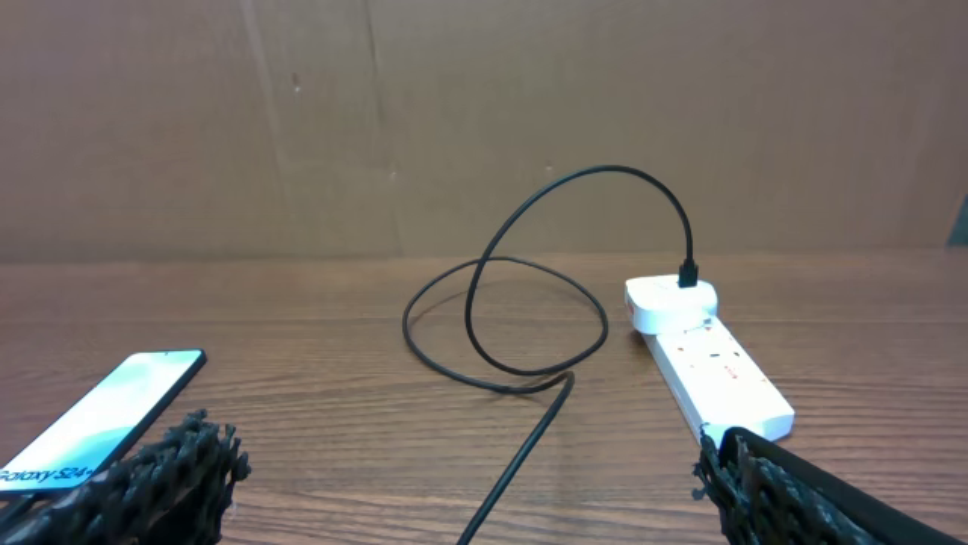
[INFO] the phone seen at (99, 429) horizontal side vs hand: left
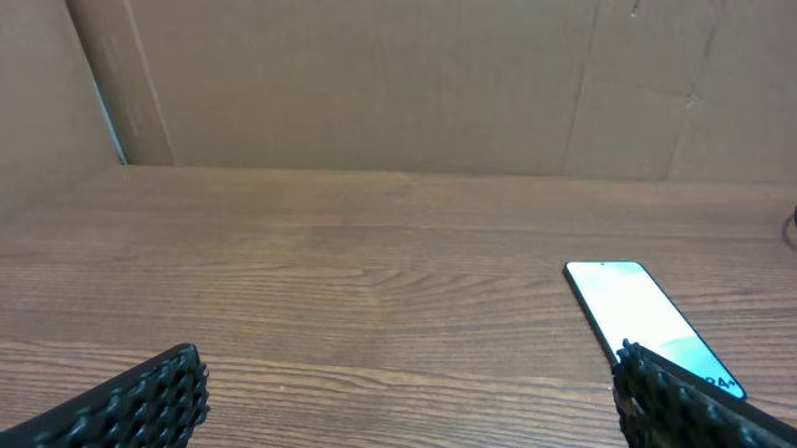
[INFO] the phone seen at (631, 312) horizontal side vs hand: right
